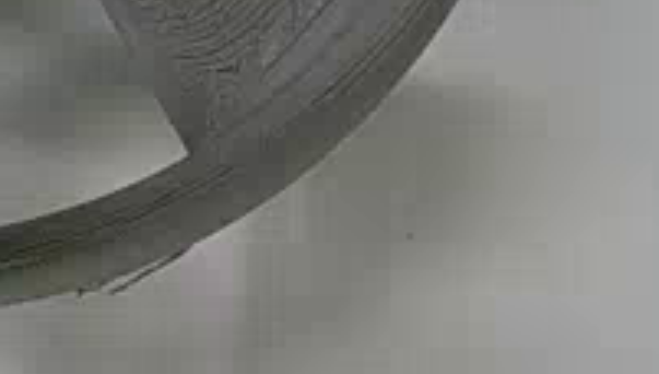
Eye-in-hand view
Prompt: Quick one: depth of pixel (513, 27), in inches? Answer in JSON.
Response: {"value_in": 12.3}

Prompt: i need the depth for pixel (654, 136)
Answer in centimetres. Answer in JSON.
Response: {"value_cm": 31.3}

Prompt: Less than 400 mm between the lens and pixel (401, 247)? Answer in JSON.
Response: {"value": true}

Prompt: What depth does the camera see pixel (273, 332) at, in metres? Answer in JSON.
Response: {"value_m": 0.258}

